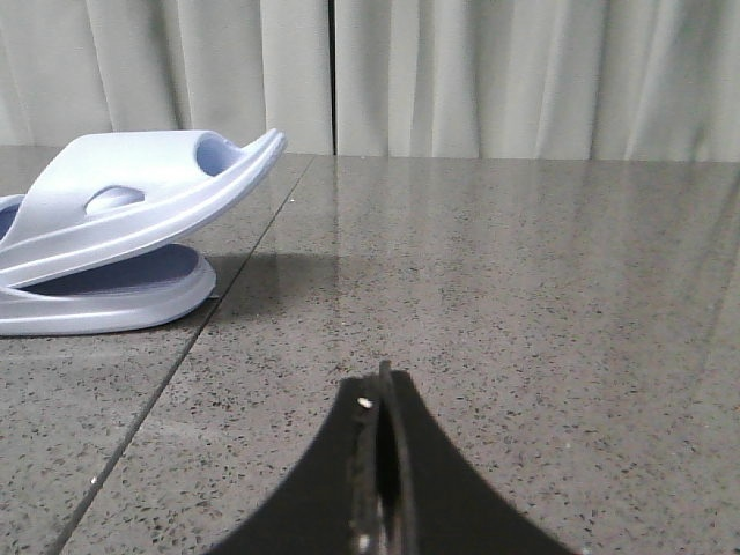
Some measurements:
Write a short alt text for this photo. Slippers rest on a speckled surface in front of a hanging curtain.
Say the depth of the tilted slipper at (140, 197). 307 millimeters
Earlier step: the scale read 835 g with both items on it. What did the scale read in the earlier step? 835 g
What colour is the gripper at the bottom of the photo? Black
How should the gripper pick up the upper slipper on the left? Pinch its raised end gently
